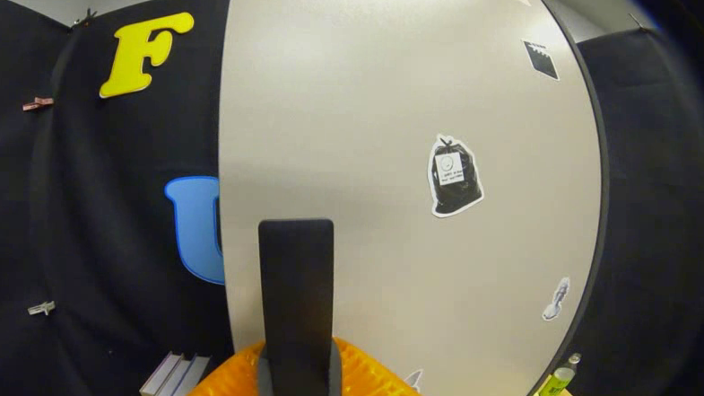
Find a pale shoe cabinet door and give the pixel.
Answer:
(404,92)

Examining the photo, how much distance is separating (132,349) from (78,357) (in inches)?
8.49

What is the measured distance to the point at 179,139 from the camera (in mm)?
636

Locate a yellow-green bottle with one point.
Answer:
[554, 385]

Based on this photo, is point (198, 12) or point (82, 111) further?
point (198, 12)

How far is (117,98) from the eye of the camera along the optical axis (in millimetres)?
583

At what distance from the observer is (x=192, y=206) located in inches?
24.92

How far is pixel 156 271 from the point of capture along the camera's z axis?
61.3cm

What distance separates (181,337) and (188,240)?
13.12 inches

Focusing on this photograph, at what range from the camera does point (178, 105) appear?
0.63 m

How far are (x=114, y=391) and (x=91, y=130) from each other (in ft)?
3.19

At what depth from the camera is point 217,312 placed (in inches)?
25.80

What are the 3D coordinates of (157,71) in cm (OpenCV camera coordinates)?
(-51.3, -42.3, 61.3)

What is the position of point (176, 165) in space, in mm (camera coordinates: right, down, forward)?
(-431, -101, 634)

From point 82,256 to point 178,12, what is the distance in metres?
0.90

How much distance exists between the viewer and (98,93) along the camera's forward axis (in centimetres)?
56.1

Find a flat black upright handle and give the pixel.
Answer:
(296, 288)

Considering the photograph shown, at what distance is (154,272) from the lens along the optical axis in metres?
0.61

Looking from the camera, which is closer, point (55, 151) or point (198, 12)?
point (55, 151)
